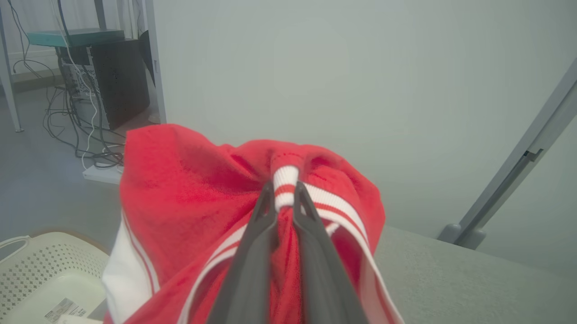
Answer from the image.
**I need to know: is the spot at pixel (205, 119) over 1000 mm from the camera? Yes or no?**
no

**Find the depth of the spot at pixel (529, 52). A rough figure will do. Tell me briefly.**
408 mm, roughly.

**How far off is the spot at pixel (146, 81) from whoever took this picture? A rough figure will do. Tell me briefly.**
Depth: 1616 mm.

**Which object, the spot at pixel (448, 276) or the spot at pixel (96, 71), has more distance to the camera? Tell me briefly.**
The spot at pixel (96, 71) is further.

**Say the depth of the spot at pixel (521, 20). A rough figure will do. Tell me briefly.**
Estimated at 389 mm.

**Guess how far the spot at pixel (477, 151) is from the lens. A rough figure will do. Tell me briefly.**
About 524 mm.

